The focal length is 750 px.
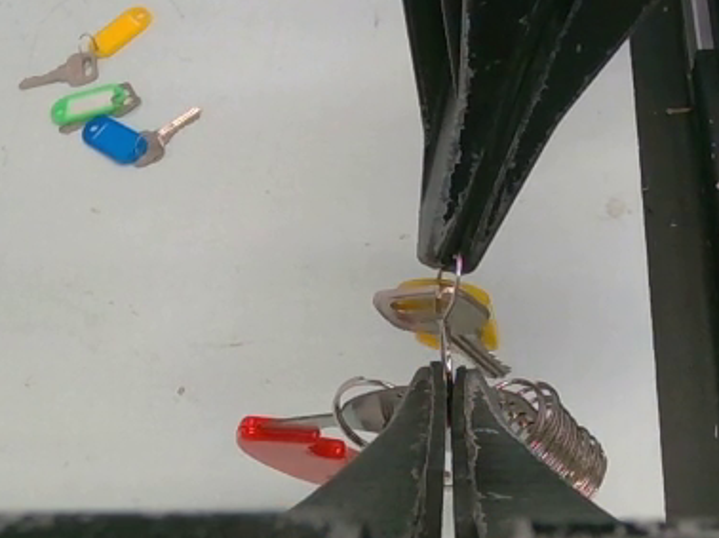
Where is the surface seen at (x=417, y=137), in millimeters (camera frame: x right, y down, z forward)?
(36, -80, 455)

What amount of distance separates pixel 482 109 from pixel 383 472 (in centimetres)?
7.2

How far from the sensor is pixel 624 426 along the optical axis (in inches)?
13.96

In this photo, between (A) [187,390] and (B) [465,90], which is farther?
(A) [187,390]

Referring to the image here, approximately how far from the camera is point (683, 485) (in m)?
0.338

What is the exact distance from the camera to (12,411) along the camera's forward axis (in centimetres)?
42.3

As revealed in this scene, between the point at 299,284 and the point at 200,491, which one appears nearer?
the point at 200,491

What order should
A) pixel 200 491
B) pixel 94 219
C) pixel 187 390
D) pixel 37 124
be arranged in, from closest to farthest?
pixel 200 491 < pixel 187 390 < pixel 94 219 < pixel 37 124

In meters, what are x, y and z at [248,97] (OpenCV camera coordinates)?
(-0.070, -0.109, 0.492)

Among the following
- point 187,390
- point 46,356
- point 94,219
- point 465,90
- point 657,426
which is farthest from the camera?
point 94,219

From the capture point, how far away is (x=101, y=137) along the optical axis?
490 millimetres

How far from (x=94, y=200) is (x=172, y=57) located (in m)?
0.114

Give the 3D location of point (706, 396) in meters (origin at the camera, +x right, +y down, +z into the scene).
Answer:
(0.176, 0.065, 0.356)

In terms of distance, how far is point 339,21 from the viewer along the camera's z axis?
50.8cm

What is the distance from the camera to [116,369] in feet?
1.385

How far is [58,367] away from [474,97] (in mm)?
359

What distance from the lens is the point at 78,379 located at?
16.68 inches

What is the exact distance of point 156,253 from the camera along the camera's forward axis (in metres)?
0.451

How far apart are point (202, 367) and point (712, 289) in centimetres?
27.9

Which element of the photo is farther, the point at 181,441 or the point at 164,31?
the point at 164,31

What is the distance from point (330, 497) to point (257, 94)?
0.434 m

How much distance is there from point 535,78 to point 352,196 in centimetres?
31.4

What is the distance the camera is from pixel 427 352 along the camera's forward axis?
15.40 inches
